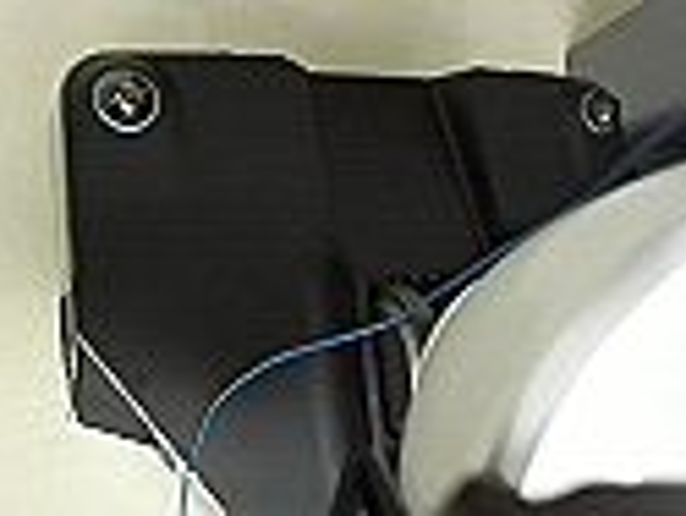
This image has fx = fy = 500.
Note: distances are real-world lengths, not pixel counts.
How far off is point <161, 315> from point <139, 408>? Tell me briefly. ~2.9 inches
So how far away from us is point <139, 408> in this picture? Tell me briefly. About 14.6 inches from the camera.
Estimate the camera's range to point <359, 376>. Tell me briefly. 15.8 inches or so.
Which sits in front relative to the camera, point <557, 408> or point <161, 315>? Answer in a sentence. Point <557, 408> is nearer the lens.
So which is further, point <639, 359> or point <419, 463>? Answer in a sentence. Point <419, 463> is the farther one.
